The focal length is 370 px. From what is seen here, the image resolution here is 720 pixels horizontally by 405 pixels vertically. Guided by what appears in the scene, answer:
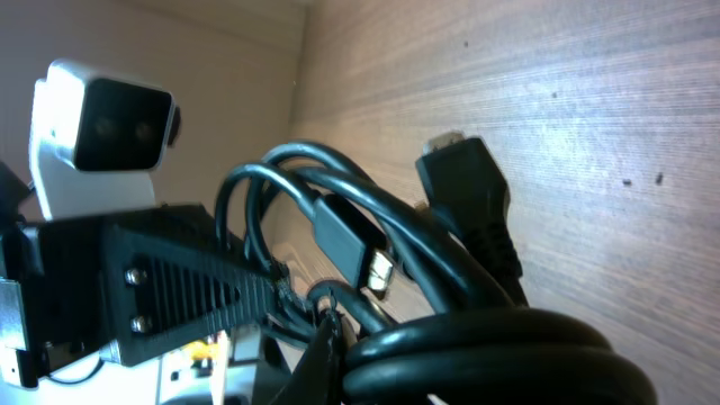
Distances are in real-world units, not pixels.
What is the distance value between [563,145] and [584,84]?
0.144ft

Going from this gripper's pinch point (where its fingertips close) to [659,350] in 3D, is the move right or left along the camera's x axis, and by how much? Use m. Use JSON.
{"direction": "right", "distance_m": 0.173}

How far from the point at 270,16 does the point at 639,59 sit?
0.801 m

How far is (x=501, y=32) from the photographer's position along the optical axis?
0.329m

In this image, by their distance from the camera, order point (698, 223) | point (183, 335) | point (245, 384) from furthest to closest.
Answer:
1. point (245, 384)
2. point (698, 223)
3. point (183, 335)

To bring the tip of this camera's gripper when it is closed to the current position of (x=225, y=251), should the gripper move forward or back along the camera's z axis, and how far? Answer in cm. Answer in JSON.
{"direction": "forward", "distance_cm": 5.4}

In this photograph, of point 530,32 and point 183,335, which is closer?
point 183,335

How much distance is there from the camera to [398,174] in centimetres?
45.7

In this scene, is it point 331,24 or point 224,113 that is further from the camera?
point 224,113

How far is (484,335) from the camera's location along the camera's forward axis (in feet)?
0.185

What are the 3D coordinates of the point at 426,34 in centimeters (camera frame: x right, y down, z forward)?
(8.4, -19.8, 42.9)

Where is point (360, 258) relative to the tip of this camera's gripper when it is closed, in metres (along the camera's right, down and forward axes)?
(0.001, -0.020, 0.002)

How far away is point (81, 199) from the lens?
0.163 meters

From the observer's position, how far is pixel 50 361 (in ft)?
0.479

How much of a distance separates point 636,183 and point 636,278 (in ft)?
0.189

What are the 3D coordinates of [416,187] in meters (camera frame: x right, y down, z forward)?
(0.070, -0.016, 0.421)

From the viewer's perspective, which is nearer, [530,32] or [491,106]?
[530,32]

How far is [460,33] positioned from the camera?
0.377m

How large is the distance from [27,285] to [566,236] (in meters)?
0.300

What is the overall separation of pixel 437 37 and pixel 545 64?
0.519 ft

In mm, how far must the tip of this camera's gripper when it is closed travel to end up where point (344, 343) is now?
18

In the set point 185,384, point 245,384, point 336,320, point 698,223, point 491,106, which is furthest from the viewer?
point 245,384

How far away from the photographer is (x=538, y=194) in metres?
0.281

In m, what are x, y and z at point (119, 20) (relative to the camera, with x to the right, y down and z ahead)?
(-0.490, -0.375, 0.748)

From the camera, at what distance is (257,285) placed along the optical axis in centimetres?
14.2

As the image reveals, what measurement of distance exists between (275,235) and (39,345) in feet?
2.656

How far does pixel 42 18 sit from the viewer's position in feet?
2.313
